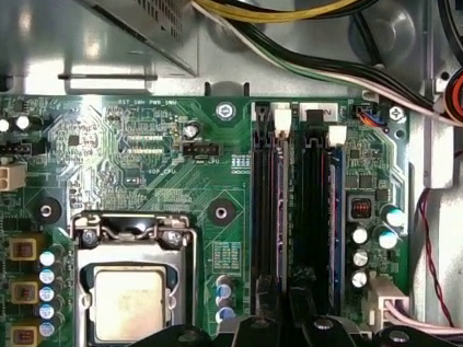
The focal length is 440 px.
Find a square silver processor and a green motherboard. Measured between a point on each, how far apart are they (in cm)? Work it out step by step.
Square silver processor: at (128, 311), depth ≈ 18.0 cm
Green motherboard: at (23, 182), depth ≈ 18.5 cm
Offset in the image plane ≈ 7.1 cm
Depth offset = 18.5 − 18.0 = 0.5 cm
Straight-line distance = √(offset in the image plane² + depth offset²) = √(7.1² + 0.5²) = 7.1 cm
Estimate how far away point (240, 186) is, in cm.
18.6
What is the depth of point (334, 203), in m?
0.169
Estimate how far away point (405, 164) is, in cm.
18.6
